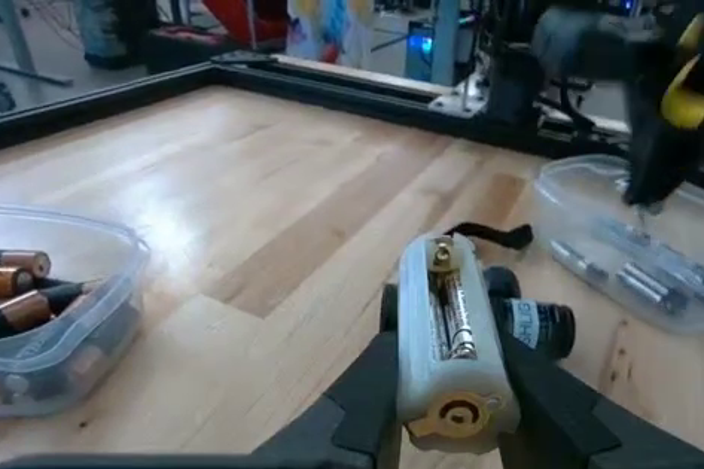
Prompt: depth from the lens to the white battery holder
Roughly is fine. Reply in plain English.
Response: The camera is 95 mm from the white battery holder.

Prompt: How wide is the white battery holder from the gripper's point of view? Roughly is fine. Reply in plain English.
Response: About 20 mm.

